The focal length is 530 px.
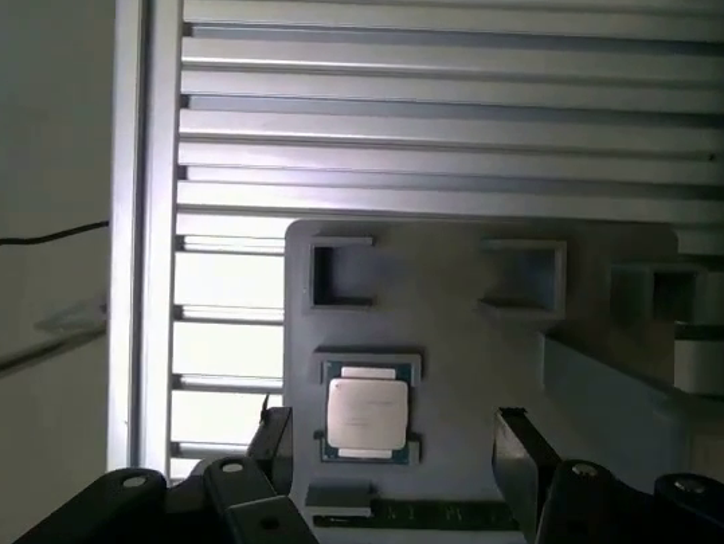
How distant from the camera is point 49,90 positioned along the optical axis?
1.110 m

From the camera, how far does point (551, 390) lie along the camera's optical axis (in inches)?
11.18

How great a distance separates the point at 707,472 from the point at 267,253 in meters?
0.221

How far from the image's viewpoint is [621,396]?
0.661ft

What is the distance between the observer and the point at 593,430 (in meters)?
0.226

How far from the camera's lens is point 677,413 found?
164 millimetres

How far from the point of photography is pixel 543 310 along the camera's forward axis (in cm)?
25.7

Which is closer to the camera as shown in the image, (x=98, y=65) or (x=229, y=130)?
(x=229, y=130)

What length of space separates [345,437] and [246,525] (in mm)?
204

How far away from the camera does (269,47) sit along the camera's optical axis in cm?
29.1

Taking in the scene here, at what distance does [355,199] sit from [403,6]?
0.110 metres

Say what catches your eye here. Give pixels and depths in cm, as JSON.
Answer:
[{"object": "cpu", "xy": [367, 413], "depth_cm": 28.1}, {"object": "fixture plate", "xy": [458, 335], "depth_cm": 29.4}]

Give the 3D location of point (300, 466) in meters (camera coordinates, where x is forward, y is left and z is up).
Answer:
(0.296, 0.034, -0.108)

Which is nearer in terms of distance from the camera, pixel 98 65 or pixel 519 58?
pixel 519 58

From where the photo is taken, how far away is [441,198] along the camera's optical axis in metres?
0.296

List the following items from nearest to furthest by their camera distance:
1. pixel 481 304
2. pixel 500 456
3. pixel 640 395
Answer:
pixel 500 456 → pixel 640 395 → pixel 481 304

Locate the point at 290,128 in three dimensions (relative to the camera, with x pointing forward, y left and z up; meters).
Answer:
(0.293, 0.040, 0.080)

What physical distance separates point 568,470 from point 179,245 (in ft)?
0.812
